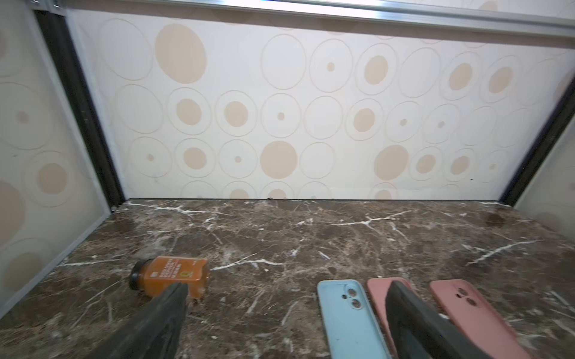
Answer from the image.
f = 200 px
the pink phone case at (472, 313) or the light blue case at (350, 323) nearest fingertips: the light blue case
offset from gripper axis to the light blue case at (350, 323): right: 10 centimetres, down: 22 centimetres
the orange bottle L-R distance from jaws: left: 19 centimetres
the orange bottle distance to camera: 30 centimetres
